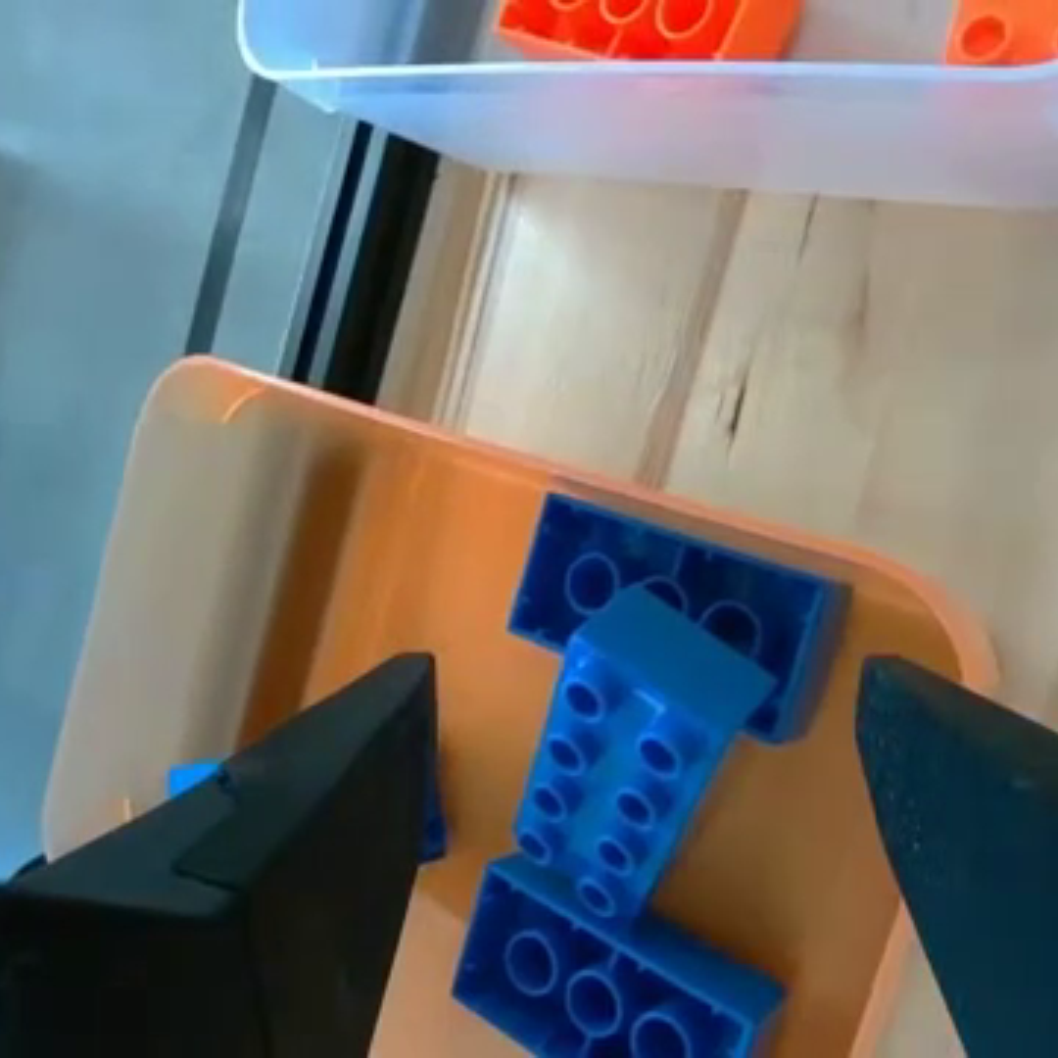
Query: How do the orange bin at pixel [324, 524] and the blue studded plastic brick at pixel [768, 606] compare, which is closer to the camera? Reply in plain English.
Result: Looking at the orange bin at pixel [324, 524] and the blue studded plastic brick at pixel [768, 606], the camera sits closer to the blue studded plastic brick.
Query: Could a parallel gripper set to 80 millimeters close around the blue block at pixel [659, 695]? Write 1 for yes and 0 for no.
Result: 1
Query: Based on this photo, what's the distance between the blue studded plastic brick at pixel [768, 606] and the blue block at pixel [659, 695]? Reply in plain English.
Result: The blue studded plastic brick at pixel [768, 606] and the blue block at pixel [659, 695] sit about 35 millimeters from each other.
